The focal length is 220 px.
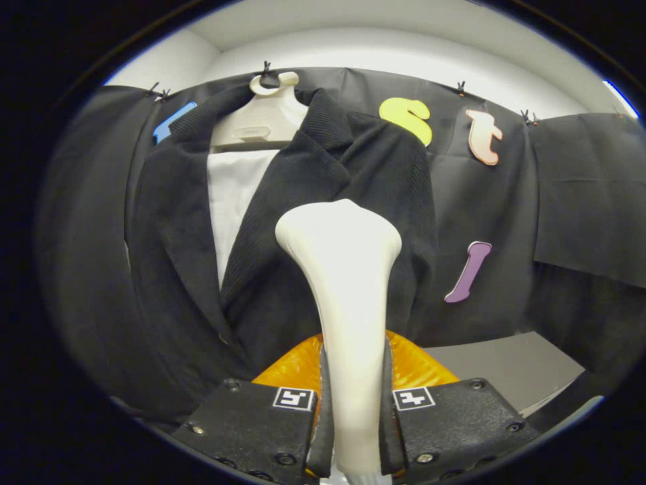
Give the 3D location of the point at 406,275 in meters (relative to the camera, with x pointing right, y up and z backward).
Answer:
(0.085, -0.039, -0.208)

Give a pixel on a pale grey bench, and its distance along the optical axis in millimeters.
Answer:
(515,366), 262 millimeters

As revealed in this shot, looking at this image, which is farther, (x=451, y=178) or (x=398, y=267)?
(x=451, y=178)

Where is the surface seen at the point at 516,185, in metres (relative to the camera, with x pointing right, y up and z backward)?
(0.777, 0.282, -0.590)

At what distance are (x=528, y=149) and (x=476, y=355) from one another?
38.69 inches

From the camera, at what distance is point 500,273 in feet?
2.207

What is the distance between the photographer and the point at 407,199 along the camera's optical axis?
0.212m

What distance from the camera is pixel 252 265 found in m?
0.191

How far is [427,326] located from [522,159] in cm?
94.7

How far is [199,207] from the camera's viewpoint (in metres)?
0.202

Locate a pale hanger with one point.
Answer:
(262, 121)

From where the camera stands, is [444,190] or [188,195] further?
[444,190]

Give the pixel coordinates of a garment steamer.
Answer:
(346, 296)

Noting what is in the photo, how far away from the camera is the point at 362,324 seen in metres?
0.110

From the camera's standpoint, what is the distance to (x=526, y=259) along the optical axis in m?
0.606

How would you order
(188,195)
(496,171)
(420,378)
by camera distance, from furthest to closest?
(496,171) > (188,195) > (420,378)

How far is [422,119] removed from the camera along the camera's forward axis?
0.595 metres

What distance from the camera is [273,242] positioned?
0.192 m

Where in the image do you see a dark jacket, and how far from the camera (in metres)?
(294, 272), 0.203 metres

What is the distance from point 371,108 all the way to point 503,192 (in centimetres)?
62.9

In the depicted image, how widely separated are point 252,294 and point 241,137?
0.205m
